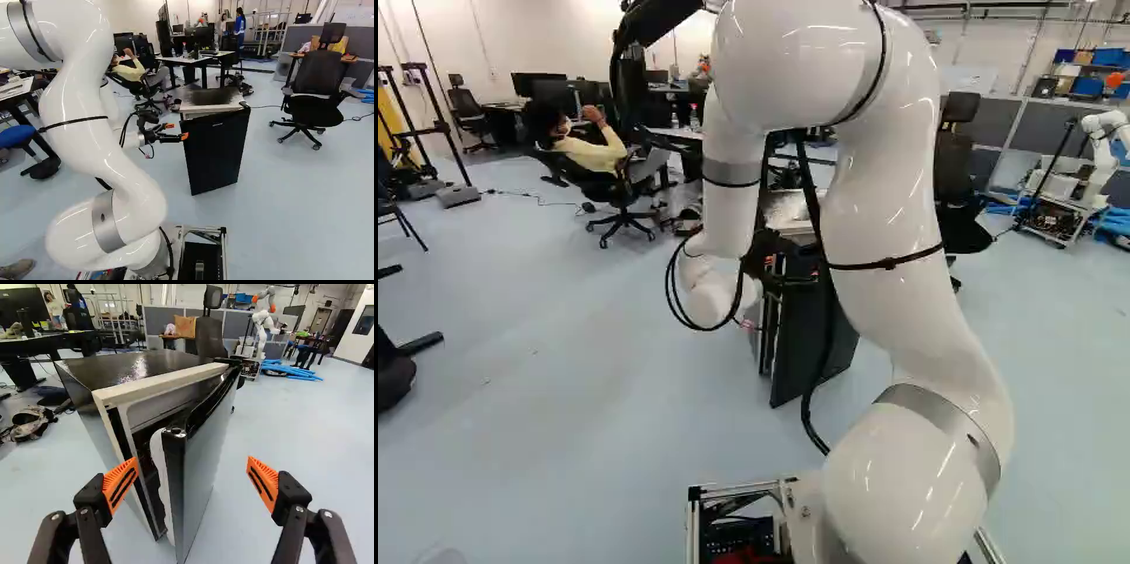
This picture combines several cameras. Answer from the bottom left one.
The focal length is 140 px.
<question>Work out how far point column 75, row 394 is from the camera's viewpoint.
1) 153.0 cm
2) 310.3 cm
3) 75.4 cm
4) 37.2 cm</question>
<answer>4</answer>
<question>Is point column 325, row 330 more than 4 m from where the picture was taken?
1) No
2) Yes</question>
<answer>2</answer>
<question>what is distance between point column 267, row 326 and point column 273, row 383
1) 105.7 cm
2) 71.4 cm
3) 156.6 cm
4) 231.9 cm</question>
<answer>1</answer>
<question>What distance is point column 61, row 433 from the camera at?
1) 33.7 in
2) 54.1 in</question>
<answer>2</answer>
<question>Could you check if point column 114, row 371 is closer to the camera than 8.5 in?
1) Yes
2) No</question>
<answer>2</answer>
